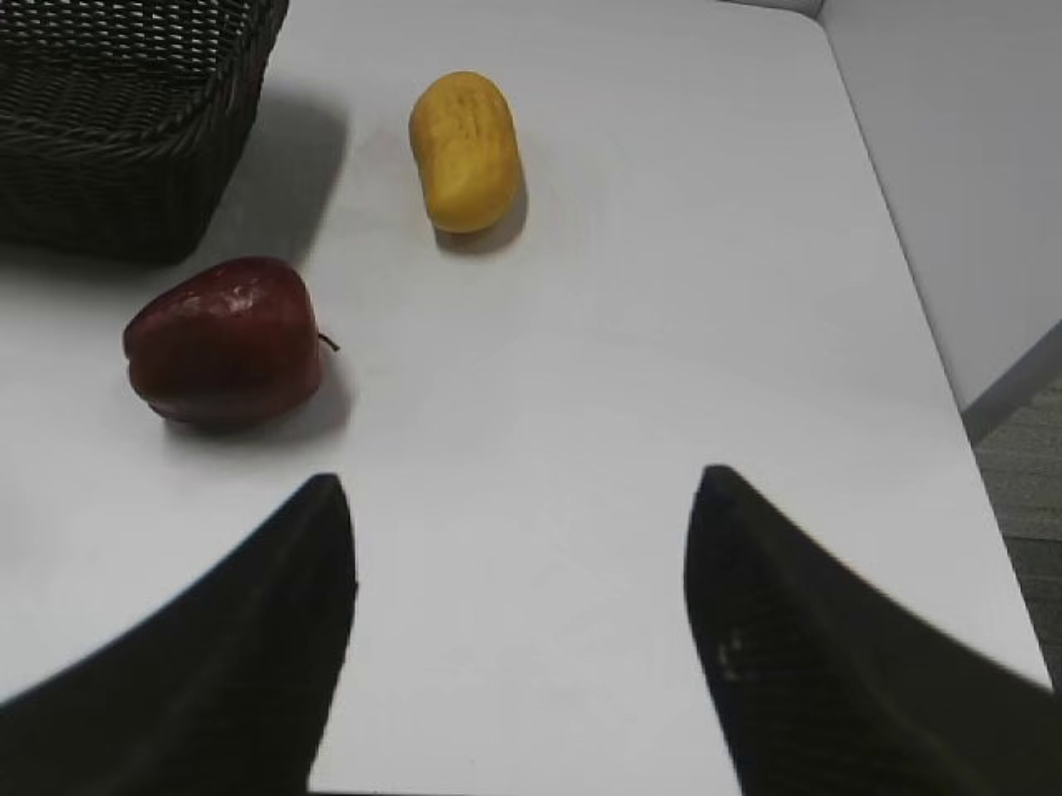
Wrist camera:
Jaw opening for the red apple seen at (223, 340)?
8.0 cm

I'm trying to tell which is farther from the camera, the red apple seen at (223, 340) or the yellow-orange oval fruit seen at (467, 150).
the yellow-orange oval fruit

